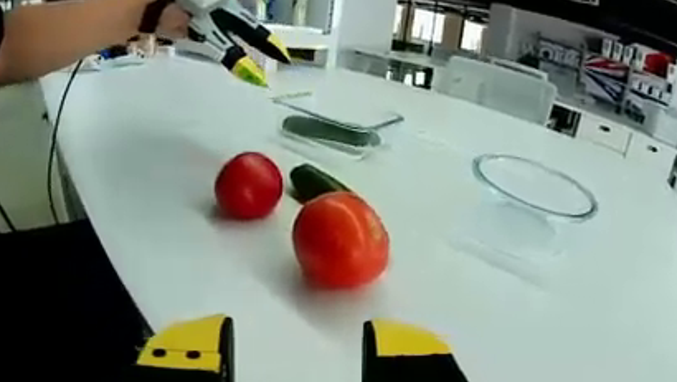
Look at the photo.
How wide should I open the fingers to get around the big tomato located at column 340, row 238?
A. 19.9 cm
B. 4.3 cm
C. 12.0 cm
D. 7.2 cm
D

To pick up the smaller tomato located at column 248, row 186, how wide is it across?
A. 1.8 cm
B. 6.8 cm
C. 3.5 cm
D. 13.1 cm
B

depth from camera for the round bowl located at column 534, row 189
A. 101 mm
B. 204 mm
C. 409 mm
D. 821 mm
C

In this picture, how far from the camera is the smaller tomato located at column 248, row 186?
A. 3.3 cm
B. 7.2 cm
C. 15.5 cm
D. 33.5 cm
D

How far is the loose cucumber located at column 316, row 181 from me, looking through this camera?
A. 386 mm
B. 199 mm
A

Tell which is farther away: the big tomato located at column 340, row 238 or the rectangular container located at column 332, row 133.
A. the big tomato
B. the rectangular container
B

